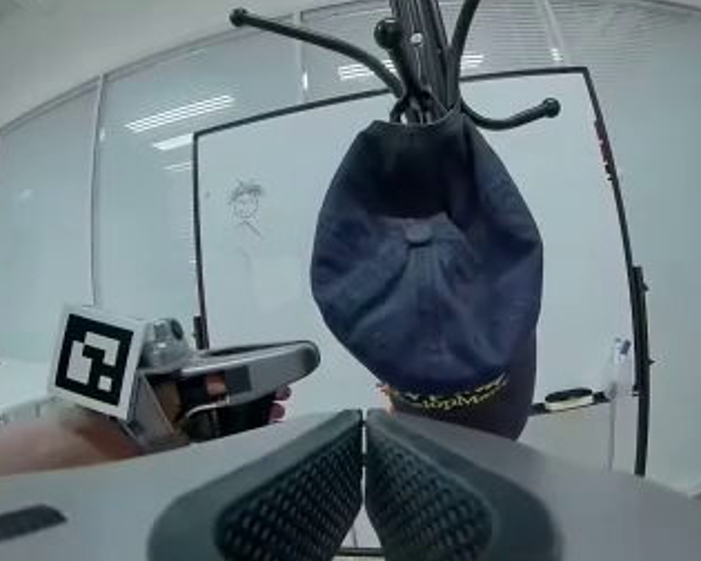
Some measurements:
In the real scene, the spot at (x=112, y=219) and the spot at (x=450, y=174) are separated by 64 inches, point to point.
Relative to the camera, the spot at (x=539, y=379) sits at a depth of 30 inches.
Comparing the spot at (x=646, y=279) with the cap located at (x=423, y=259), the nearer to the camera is the cap located at (x=423, y=259).
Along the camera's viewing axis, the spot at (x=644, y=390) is 27 inches out.
